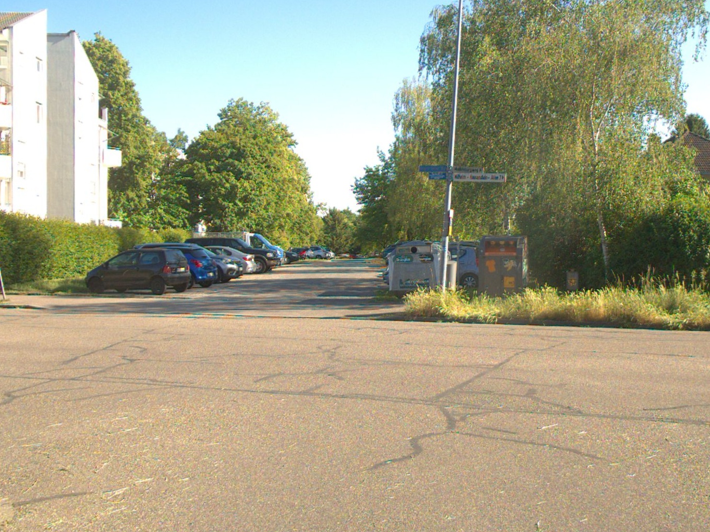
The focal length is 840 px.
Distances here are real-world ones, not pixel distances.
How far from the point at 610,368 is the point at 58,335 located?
10321mm

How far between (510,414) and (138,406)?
11.7ft

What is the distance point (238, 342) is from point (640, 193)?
1234cm

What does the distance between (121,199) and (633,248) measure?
63361mm

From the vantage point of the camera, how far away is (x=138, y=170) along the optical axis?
263ft

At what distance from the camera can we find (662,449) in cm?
630

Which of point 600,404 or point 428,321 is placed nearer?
point 600,404

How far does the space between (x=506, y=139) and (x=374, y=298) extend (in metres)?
6.91

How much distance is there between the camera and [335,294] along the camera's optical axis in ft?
87.2

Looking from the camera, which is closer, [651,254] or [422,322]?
[422,322]

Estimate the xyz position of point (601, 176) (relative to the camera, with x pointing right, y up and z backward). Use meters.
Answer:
(6.53, 2.27, -21.84)

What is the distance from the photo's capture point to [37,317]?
69.8 ft

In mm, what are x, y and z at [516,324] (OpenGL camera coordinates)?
(3571, -1224, -18424)

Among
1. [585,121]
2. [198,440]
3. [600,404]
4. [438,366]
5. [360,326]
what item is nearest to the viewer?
[198,440]

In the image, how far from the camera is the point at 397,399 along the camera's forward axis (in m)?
8.66

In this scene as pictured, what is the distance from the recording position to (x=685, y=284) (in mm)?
22574

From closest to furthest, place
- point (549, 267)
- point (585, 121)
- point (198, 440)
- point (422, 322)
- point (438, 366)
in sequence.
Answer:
point (198, 440) < point (438, 366) < point (422, 322) < point (585, 121) < point (549, 267)

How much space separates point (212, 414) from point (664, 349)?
7557 mm

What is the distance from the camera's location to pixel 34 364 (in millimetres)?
12025

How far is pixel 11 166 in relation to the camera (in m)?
48.6

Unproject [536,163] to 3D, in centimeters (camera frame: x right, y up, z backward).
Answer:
(549, 295, -2506)

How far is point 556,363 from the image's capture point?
1105 cm

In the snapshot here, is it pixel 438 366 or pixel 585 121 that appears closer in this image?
pixel 438 366
